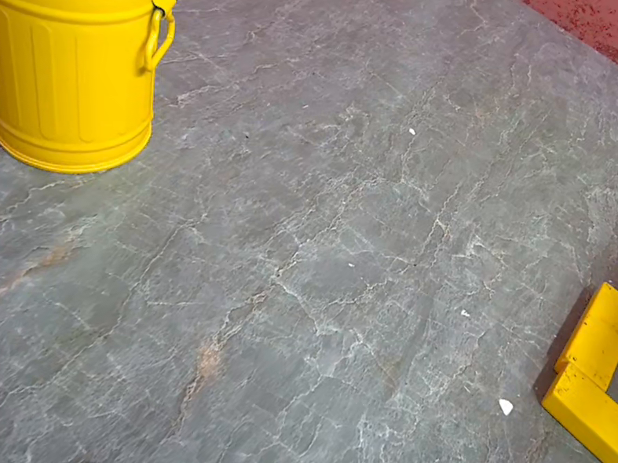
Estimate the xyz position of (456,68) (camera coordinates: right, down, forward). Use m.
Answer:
(0.169, -0.174, 0.574)

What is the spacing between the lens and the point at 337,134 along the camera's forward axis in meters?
0.438

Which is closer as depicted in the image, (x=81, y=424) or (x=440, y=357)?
(x=81, y=424)

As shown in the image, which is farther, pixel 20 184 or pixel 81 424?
pixel 20 184

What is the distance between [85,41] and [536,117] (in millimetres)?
453

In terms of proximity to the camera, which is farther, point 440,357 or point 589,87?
point 589,87

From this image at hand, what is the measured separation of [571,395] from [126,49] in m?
0.317

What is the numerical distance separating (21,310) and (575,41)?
2.459 ft

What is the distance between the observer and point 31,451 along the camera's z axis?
0.244 metres

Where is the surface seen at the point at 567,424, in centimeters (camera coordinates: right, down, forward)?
(15.3, 10.6, 30.5)

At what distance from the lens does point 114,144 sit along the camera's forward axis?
1.126 feet

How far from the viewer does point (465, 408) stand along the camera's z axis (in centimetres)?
30.2

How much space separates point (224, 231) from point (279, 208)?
0.145 ft

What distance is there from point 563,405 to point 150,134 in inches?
12.24

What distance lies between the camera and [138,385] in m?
0.271

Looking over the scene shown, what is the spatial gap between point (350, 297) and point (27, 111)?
0.212 metres

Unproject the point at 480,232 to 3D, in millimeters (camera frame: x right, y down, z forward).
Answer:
(136, 0, 404)

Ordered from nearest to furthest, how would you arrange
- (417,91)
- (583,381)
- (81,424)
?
1. (81,424)
2. (583,381)
3. (417,91)

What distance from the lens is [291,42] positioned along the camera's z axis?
0.517 m

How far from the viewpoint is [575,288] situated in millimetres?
388

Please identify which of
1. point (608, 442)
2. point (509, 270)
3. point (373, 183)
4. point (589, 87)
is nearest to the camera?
point (608, 442)

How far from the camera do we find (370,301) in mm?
336

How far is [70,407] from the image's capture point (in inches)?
10.18
